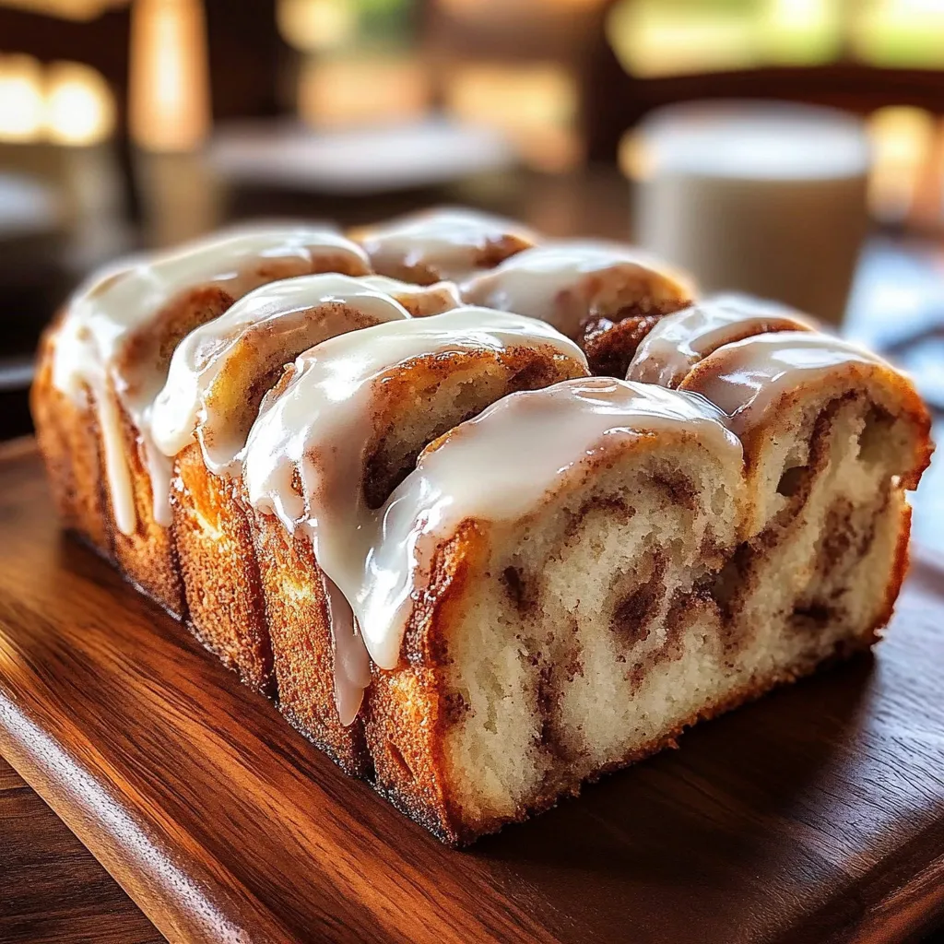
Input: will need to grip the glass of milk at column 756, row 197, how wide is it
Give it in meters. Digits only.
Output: 0.087
